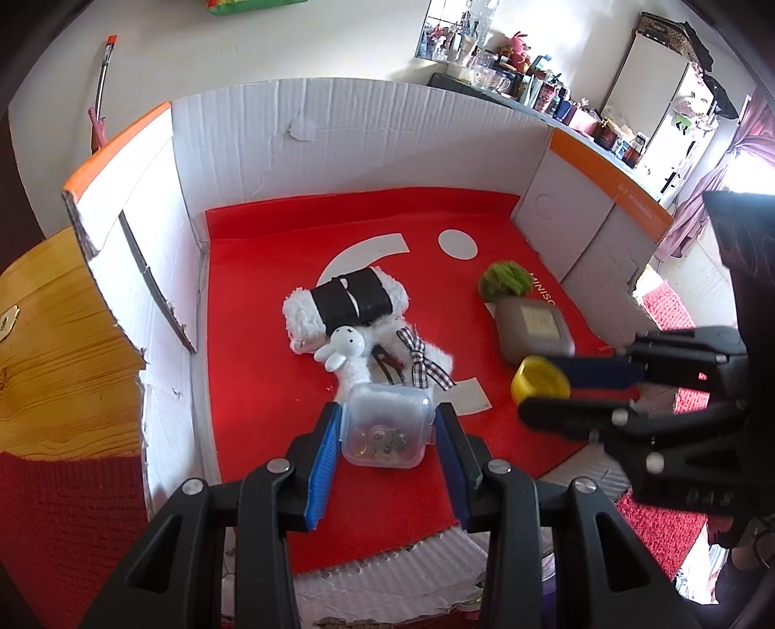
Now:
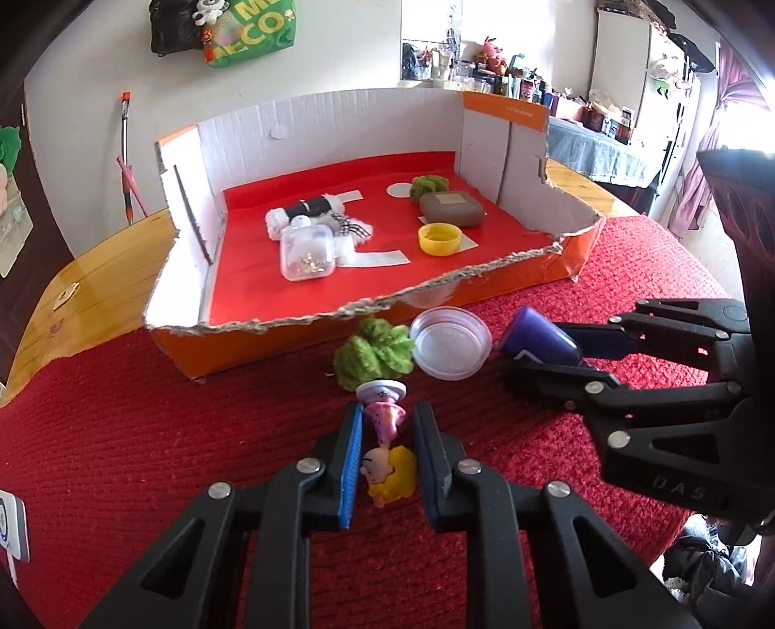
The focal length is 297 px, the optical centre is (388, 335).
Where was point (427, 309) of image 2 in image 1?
hidden
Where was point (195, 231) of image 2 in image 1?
[167, 314]
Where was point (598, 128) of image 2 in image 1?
[608, 147]
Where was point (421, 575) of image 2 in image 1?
out of view
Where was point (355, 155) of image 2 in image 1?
[403, 181]
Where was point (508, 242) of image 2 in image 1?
hidden
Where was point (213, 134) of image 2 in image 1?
[198, 120]
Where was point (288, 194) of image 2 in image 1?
[303, 224]
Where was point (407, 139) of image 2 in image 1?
[472, 171]
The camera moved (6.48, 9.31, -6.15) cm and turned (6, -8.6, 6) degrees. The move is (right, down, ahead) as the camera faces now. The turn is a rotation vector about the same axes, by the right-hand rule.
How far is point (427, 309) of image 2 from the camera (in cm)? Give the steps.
Same point in image 1: hidden, so can't triangulate
Depth ≈ 15.4 cm
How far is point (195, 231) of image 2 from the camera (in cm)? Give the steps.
Same point in image 1: (167, 314)
Lens distortion: too large to triangulate
Depth ≈ 18.5 cm
